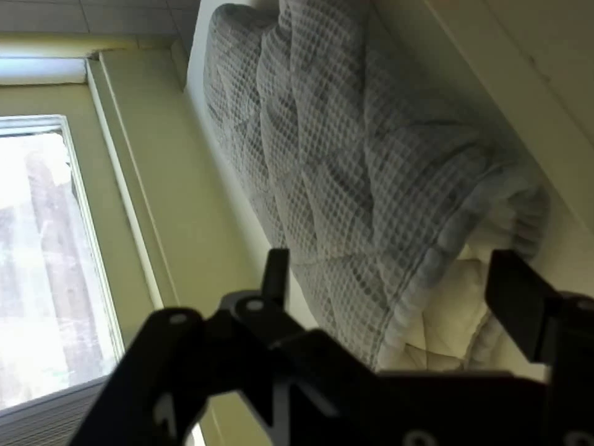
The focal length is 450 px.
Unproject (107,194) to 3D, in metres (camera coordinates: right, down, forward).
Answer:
(-0.214, -0.032, 0.518)

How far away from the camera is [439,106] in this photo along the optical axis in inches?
7.05

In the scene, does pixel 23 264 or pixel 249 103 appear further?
pixel 23 264

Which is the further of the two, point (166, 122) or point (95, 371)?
point (166, 122)

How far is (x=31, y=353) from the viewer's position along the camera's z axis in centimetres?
44.1

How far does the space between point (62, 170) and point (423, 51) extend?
470mm

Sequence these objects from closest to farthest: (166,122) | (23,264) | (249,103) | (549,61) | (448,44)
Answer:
(448,44), (549,61), (249,103), (23,264), (166,122)

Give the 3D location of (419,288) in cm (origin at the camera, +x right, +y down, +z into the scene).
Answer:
(4.6, 2.5, 16.9)

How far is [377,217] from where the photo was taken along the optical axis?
180mm

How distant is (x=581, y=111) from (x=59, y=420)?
0.409 m

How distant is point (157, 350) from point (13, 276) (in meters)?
0.456

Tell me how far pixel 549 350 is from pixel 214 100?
28.0cm

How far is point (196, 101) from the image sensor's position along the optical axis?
52.6cm

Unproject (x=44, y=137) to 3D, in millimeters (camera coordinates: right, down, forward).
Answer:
(-305, -103, 555)

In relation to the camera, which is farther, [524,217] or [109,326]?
[109,326]

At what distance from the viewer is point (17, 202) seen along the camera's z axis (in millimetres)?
512

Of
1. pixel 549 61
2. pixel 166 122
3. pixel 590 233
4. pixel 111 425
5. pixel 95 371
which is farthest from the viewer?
pixel 166 122

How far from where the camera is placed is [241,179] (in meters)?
0.318

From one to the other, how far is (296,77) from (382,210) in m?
0.091

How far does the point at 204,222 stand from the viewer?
485mm

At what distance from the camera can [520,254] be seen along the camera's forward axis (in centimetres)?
18.4

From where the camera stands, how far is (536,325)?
130 mm

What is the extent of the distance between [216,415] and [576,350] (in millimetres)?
365
